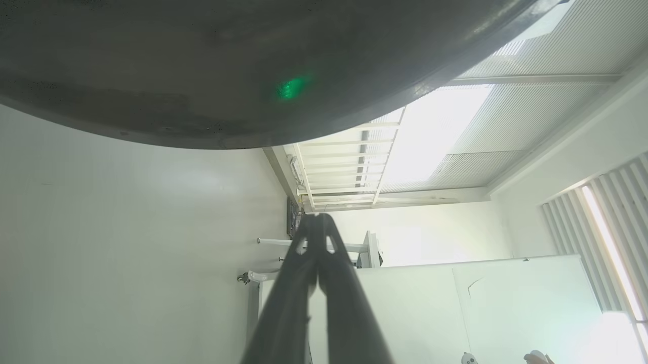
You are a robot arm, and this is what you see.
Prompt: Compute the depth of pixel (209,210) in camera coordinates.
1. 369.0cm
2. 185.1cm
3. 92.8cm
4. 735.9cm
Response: 3. 92.8cm

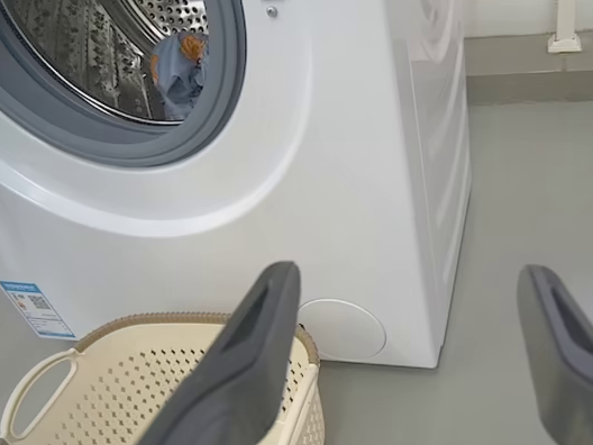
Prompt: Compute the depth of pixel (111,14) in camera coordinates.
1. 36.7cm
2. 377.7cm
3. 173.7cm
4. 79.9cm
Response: 4. 79.9cm

